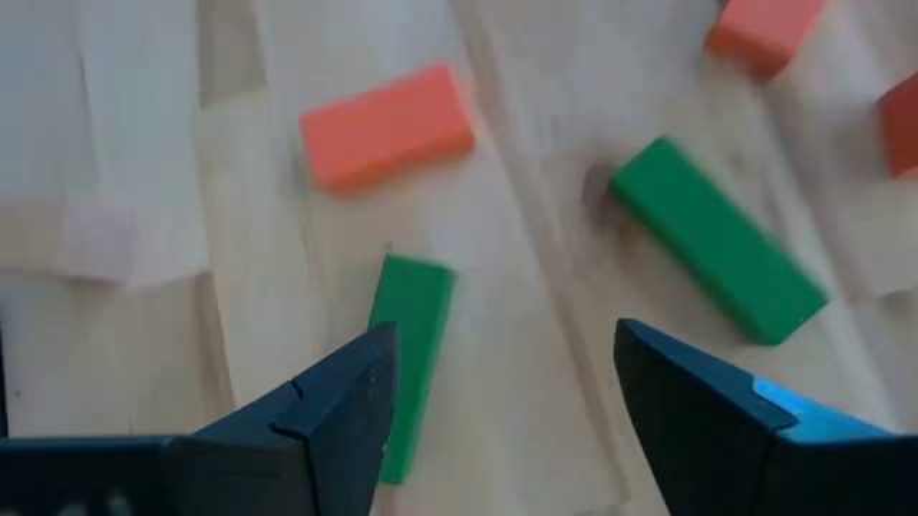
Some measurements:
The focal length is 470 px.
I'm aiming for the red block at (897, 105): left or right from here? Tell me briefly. Should be right.
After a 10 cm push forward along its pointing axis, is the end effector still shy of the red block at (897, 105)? No.
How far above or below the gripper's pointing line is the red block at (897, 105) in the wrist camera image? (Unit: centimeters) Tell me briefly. Roughly 4.9 cm up.
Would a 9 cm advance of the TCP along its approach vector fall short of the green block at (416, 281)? No.
